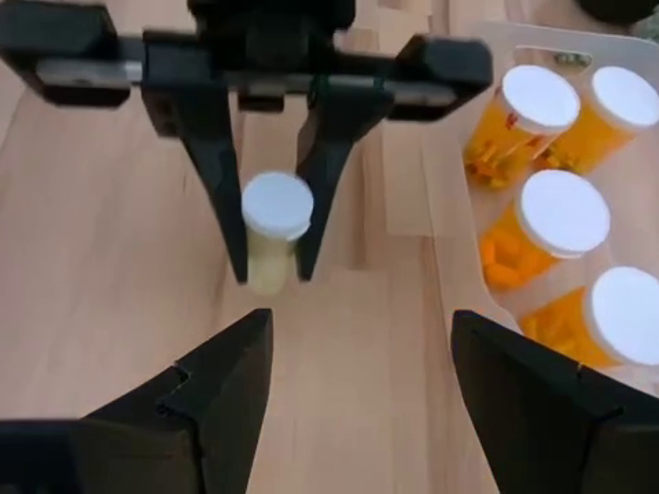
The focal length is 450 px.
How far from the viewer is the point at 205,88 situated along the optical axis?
0.16 meters

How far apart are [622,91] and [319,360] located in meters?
0.23

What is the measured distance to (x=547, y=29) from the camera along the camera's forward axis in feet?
0.83

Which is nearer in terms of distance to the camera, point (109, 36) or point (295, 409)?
point (109, 36)

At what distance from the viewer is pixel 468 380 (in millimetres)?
96

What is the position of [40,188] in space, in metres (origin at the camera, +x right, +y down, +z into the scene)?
(-0.164, -0.033, 0.250)

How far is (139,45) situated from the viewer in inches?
6.10

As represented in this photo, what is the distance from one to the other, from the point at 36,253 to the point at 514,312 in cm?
27.1

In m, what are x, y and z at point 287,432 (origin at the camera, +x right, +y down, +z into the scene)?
(-0.021, 0.092, 0.219)

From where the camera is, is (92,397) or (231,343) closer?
(231,343)

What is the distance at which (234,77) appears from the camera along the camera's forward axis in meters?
0.17

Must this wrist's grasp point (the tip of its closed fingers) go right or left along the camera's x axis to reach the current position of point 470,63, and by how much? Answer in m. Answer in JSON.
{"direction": "right", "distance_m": 0.046}

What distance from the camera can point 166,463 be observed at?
1.96 inches

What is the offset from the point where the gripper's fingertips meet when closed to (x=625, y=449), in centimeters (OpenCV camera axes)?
(2.7, 0.6, -5.5)

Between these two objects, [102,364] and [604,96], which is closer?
[102,364]

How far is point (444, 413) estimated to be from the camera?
0.775 ft

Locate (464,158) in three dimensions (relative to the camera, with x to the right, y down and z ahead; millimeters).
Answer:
(92, -60, 304)

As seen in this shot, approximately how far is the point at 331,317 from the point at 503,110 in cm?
14.8

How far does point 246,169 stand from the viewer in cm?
27.7

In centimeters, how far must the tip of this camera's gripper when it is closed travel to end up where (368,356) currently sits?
13.9

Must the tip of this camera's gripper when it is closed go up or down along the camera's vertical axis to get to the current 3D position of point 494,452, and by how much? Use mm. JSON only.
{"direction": "down", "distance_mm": 21}

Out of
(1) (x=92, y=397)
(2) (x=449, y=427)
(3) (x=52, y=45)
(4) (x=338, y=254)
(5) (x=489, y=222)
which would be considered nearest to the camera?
(3) (x=52, y=45)

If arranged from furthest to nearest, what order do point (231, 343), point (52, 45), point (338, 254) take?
point (338, 254), point (52, 45), point (231, 343)

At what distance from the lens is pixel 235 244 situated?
0.17m

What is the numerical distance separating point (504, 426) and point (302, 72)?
141 mm

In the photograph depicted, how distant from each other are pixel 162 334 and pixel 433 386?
0.479 ft

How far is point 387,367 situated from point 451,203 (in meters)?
0.12
